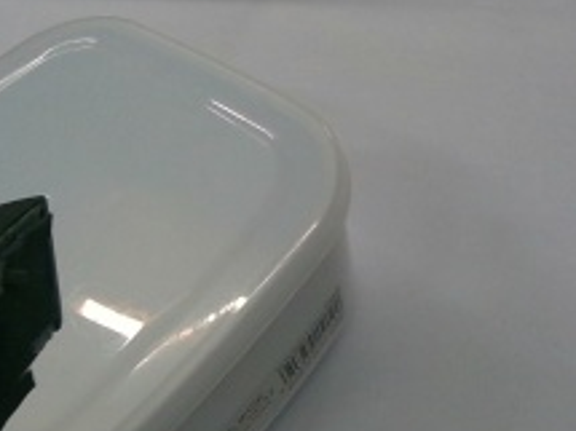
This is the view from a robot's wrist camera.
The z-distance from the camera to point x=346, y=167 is 216 mm.
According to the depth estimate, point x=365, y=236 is 199 mm from the camera.
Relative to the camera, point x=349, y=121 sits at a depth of 229 mm.
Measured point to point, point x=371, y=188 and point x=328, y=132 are 32 mm apart.
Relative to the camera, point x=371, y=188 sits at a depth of 209 mm.
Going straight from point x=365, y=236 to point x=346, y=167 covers 31 mm.
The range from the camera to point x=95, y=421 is 176 mm.
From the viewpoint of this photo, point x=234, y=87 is 252 mm away.
